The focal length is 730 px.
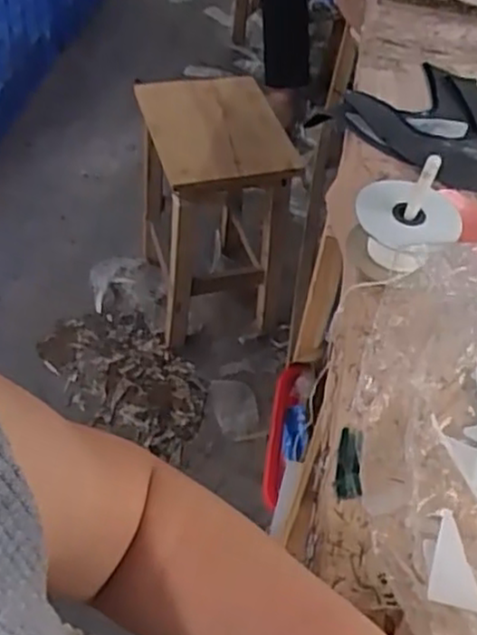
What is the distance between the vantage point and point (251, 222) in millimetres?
1738

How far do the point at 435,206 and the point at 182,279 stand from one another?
800 millimetres

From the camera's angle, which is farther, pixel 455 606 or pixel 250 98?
pixel 250 98

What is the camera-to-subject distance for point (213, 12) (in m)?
2.49

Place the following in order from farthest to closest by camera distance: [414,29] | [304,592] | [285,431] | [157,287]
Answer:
[157,287]
[285,431]
[414,29]
[304,592]

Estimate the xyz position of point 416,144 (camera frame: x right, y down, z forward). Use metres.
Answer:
(0.189, -0.184, 0.765)

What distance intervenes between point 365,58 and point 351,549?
0.62m

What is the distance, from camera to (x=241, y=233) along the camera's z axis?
5.372ft

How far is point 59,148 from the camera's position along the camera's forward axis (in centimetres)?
193.5

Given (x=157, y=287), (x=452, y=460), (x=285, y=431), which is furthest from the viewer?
(x=157, y=287)

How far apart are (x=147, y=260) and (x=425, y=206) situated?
3.489ft

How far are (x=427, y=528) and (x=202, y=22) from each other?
229.9 cm

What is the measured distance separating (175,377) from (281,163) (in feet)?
1.60

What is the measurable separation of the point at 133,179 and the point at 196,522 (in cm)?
156.2

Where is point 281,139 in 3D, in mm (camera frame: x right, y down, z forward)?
(77, -314, 1275)

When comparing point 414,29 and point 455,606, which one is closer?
point 455,606

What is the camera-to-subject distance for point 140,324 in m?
1.53

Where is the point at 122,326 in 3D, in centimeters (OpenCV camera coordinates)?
(-24.0, 1.8, 151.9)

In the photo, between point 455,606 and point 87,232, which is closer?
point 455,606

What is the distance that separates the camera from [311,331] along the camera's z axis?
1.11 metres

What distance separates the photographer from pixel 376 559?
465mm

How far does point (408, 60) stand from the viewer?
0.89 metres

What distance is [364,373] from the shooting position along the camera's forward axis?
55.6 centimetres
